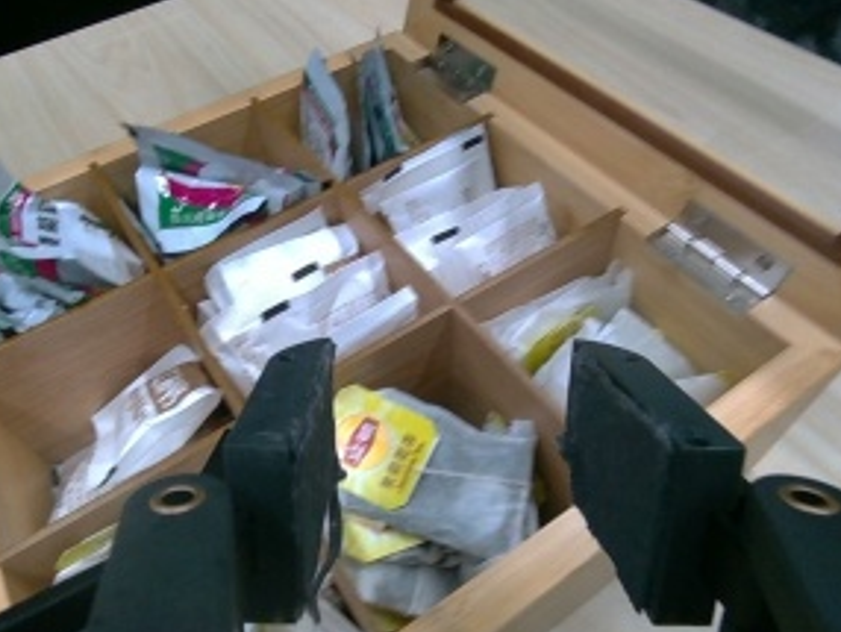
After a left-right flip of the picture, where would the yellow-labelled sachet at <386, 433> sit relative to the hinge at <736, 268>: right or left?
right
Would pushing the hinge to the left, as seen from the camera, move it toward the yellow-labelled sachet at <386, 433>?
yes
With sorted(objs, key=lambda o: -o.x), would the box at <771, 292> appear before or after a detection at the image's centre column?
before
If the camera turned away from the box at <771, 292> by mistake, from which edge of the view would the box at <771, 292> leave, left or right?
right
